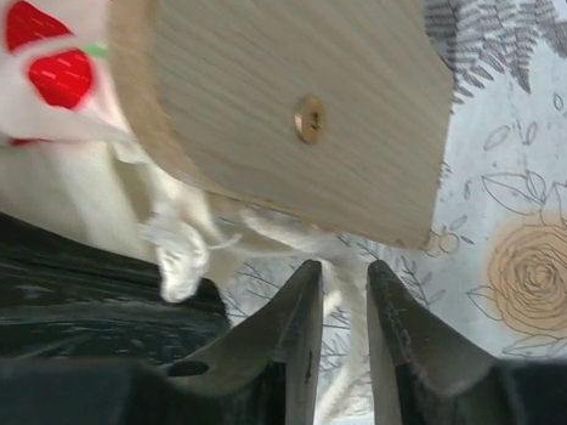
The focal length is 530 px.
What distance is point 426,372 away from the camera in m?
0.070

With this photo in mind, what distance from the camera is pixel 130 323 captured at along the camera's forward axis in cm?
13.8

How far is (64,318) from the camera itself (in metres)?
0.127

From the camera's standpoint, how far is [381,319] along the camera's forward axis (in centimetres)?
9.7

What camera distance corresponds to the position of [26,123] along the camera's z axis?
12.4 centimetres

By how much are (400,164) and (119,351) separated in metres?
0.104

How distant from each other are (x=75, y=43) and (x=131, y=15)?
0.091ft

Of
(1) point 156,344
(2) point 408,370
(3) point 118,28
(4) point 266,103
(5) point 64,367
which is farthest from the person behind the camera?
(1) point 156,344

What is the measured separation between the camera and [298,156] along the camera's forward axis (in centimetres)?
13.0

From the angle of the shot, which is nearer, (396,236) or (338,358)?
(396,236)

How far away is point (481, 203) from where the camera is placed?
0.200 m

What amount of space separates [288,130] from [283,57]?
0.017 m

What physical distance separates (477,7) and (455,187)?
0.258ft

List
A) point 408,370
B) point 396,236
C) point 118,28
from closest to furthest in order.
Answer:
point 408,370 → point 118,28 → point 396,236

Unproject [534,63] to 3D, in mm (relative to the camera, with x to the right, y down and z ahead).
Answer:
(100, -59, 196)

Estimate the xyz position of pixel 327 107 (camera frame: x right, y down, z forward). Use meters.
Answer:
(0.012, -0.028, 0.138)

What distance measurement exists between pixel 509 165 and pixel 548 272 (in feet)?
0.143

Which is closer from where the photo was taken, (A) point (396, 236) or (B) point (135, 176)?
(B) point (135, 176)

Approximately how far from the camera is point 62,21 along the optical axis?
5.64 inches

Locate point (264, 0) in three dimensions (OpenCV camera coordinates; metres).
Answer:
(-0.004, -0.046, 0.115)

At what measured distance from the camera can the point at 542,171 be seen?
7.42 inches

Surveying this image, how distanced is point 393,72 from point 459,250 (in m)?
0.078

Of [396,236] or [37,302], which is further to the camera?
[396,236]
